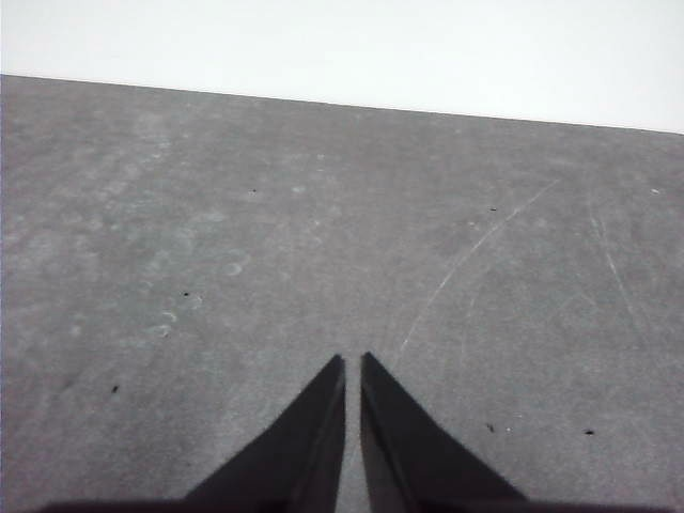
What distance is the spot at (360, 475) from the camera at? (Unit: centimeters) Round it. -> Approximately 22cm.
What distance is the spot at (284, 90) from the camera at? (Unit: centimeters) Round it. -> Approximately 68cm.
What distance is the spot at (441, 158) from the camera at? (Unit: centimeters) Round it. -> Approximately 55cm.
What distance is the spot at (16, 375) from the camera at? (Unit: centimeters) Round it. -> Approximately 25cm.
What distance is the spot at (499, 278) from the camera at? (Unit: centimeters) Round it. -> Approximately 37cm.
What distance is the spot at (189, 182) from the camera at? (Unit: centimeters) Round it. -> Approximately 45cm.
